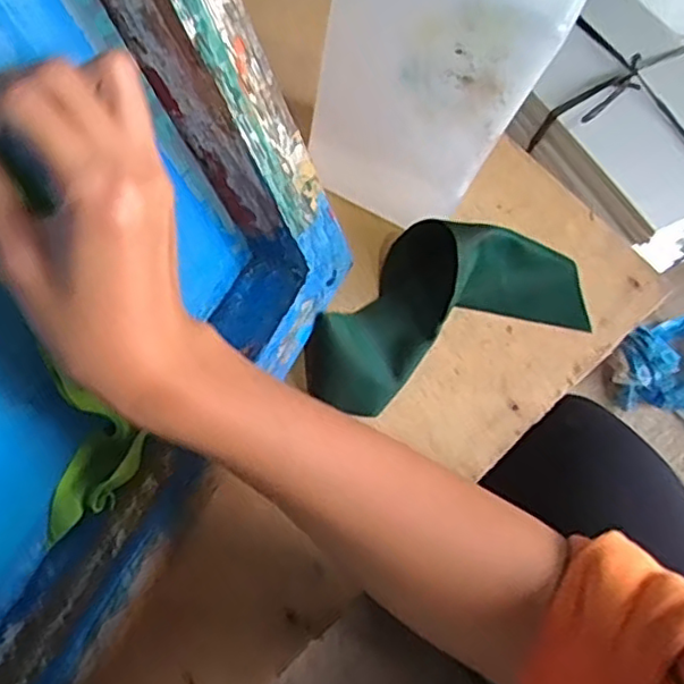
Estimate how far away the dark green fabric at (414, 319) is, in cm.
38.5
